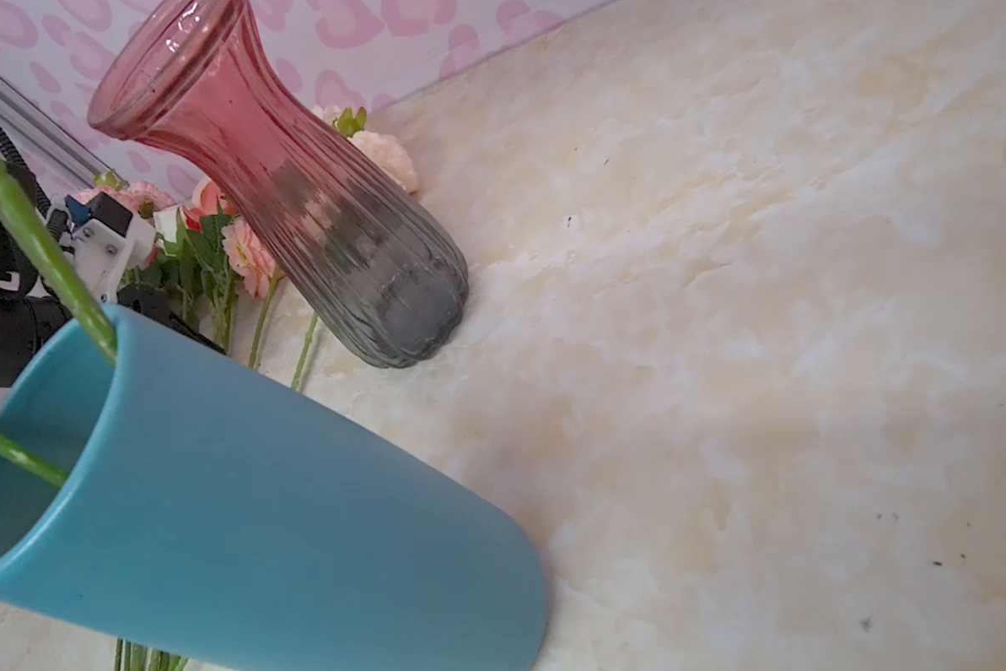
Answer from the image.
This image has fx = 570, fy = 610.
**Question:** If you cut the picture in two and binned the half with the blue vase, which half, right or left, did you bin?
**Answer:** Left.

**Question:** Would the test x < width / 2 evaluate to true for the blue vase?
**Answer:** Yes.

